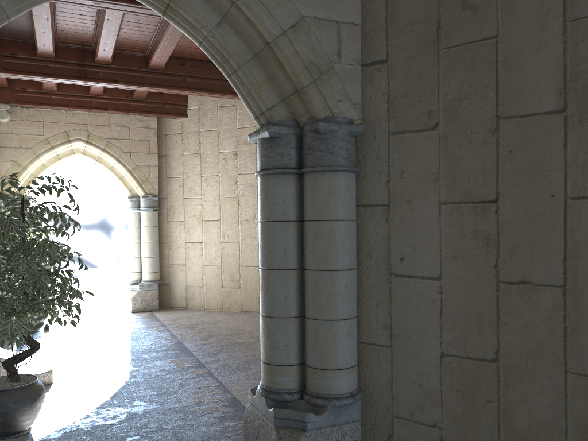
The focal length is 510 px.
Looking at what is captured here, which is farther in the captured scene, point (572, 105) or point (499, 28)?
point (499, 28)

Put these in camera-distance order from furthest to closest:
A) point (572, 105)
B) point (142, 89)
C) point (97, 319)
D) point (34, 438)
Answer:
point (97, 319), point (142, 89), point (34, 438), point (572, 105)

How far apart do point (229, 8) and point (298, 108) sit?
521 mm

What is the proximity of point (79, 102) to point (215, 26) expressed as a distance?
5597mm

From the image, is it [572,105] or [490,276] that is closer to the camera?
[572,105]

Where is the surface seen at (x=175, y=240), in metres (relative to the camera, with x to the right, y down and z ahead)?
(-1.84, -0.06, 7.90)

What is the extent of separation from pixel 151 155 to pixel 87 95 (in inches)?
46.7

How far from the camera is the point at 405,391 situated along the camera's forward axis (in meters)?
2.41

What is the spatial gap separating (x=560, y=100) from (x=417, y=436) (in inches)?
62.0

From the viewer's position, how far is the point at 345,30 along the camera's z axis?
7.79 feet

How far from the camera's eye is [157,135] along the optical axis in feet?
26.0

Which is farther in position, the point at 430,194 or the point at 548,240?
the point at 430,194

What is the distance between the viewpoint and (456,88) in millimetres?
2210

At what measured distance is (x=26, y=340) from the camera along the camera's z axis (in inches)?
127

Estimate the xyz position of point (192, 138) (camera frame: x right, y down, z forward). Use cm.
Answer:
(-155, -160, 772)

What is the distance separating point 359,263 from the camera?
8.32ft

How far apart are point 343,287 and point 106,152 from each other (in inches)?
237

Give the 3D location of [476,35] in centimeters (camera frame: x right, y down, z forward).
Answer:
(77, -88, 215)

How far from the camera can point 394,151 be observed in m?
2.40

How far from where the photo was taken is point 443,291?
2277mm

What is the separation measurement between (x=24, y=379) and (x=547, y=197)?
3.13 metres

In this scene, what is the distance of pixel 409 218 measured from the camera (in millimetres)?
2363

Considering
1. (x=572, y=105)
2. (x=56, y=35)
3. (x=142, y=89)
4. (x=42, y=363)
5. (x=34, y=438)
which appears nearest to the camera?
(x=572, y=105)
